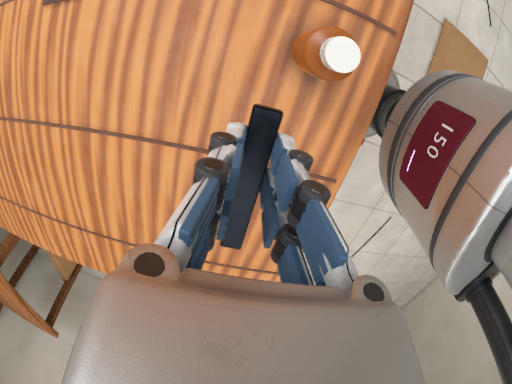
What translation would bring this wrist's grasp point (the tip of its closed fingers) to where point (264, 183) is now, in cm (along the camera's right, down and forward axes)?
(0.7, 0.7, 1.0)

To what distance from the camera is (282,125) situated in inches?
14.68

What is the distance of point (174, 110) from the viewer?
35.5cm

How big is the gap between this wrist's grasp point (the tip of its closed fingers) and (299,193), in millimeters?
54

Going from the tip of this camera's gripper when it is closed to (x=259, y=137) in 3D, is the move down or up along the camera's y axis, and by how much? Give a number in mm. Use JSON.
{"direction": "up", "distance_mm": 23}

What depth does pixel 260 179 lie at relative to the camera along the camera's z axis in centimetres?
16.6

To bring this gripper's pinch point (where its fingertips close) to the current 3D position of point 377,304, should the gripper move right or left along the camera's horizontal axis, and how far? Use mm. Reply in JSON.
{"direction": "right", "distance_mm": 35}

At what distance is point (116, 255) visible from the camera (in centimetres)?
58.0

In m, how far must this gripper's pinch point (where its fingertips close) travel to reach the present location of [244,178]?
0.018

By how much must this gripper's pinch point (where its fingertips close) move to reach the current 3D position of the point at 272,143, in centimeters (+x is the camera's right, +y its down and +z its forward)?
(1.2, -1.9, 0.2)

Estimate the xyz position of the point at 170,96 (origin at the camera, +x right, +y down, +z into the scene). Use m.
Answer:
(-0.141, -0.157, 0.341)

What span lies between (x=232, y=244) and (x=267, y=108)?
123 millimetres

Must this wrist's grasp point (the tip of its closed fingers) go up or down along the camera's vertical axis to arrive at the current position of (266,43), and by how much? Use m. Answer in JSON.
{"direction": "up", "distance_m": 0.209}

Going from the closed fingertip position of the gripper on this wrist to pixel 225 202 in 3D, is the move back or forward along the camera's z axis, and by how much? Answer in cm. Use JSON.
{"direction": "back", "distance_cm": 2.5}

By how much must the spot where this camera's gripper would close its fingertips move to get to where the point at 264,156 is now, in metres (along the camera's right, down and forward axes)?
(0.007, -0.011, 0.007)

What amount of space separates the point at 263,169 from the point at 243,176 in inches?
0.60

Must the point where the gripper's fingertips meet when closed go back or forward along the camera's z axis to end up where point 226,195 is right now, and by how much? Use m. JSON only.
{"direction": "back", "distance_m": 0.041}

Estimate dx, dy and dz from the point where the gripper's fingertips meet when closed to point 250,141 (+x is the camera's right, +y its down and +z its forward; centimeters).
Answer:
(-0.2, -2.0, 0.1)

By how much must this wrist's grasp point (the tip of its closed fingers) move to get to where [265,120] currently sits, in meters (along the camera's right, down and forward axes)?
(0.008, -0.032, -0.007)

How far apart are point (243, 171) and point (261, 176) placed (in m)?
0.013
